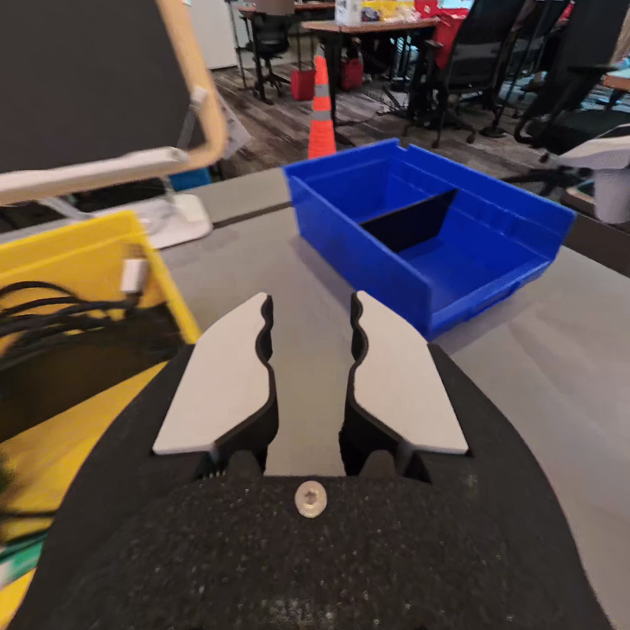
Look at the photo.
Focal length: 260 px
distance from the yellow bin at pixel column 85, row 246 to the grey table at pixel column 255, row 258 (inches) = 7.8
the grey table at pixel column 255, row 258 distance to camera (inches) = 15.9
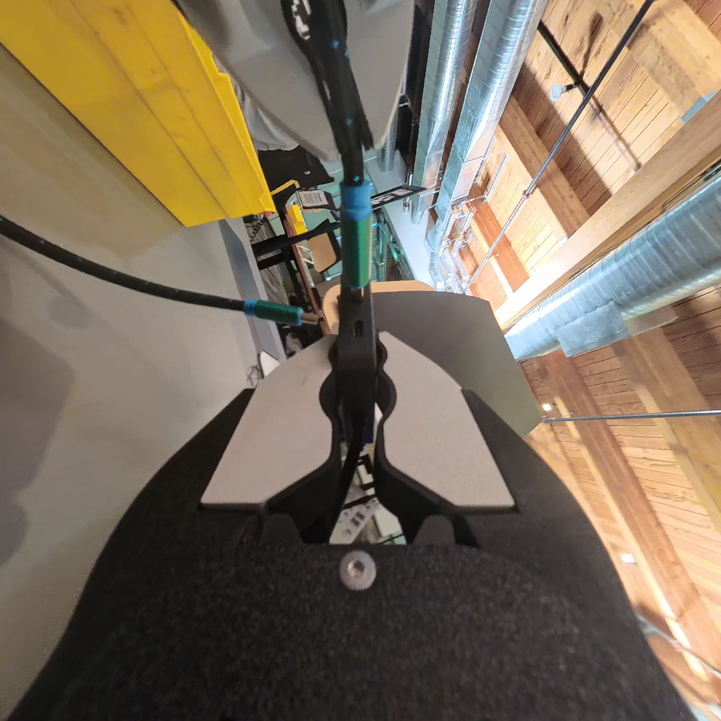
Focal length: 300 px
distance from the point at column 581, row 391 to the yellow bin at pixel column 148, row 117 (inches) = 185.0
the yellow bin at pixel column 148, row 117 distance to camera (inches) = 9.0
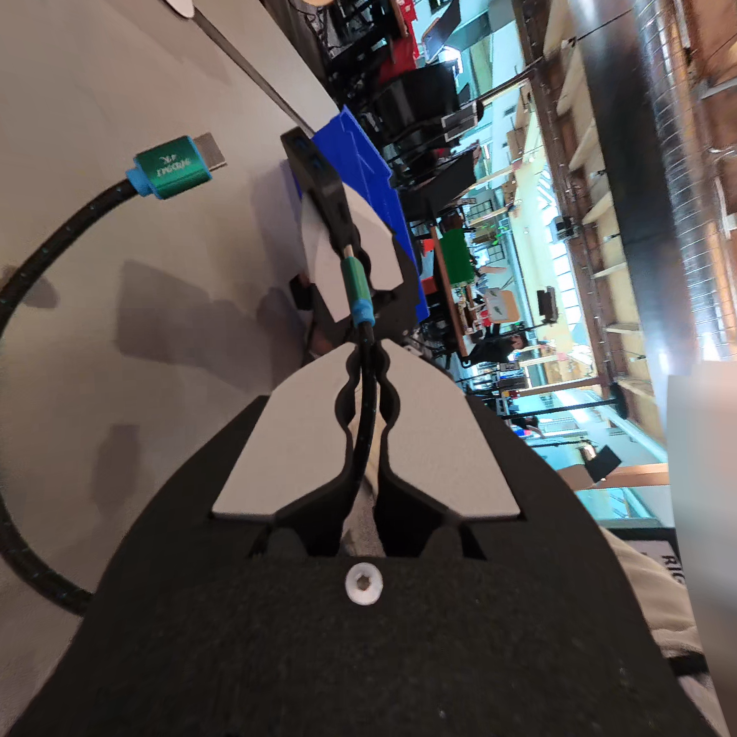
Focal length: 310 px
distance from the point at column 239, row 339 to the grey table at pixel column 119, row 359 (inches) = 3.9
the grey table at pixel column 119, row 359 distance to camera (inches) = 7.4
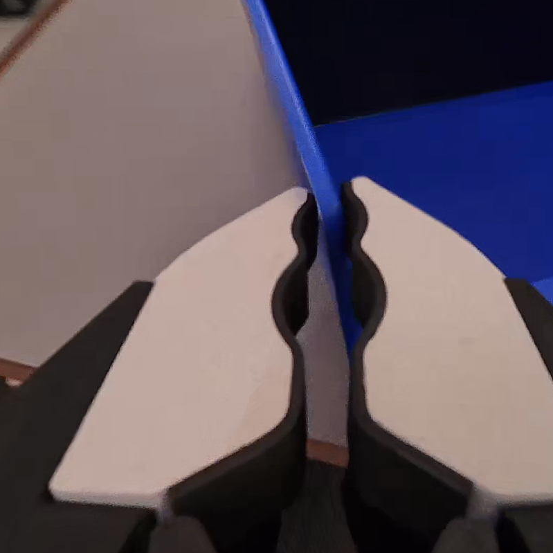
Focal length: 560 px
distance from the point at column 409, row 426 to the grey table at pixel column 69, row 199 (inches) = 11.0
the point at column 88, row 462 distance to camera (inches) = 2.8
